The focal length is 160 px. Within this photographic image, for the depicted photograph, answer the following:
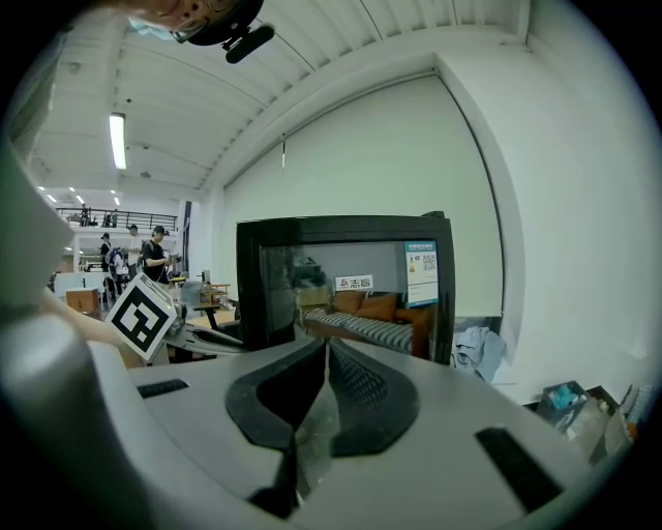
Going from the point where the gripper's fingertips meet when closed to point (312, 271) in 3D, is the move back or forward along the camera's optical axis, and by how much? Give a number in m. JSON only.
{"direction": "forward", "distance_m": 0.127}

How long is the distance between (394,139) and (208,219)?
317.3cm

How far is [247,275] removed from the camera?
22.0cm

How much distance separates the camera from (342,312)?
9.39 inches

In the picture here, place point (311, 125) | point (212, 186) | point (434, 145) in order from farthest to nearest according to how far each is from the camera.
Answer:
point (212, 186), point (311, 125), point (434, 145)

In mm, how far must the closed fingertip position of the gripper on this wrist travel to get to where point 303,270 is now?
137

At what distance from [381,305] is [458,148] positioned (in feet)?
3.93

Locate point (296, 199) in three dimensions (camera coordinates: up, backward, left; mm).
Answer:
(617, -1442, 348)

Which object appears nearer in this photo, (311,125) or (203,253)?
(311,125)

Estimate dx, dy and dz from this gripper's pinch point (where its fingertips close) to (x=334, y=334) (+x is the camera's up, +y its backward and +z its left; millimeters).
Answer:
(-65, -133, -11)

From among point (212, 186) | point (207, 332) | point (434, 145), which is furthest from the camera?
point (212, 186)

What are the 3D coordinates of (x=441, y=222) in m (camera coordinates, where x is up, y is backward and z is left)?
(0.074, -0.248, -0.201)

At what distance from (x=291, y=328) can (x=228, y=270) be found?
8.772ft

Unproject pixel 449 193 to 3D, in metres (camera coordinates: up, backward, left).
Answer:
(0.428, -0.783, -0.726)

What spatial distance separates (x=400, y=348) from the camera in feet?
0.79

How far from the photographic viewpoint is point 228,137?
5.388 ft

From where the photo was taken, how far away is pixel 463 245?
76.1cm

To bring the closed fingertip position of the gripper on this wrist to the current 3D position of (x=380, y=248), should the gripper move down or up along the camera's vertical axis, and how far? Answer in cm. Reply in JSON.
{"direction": "up", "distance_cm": 7.4}

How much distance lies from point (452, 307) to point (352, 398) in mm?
285

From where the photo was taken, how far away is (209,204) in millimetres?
2442

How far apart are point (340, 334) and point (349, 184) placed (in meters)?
1.17

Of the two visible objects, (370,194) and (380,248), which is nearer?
(380,248)

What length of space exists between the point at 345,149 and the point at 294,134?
82.9 cm

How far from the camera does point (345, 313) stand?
0.24 metres

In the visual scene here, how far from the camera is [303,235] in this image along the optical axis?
22.9 centimetres

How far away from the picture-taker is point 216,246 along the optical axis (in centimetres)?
241.5
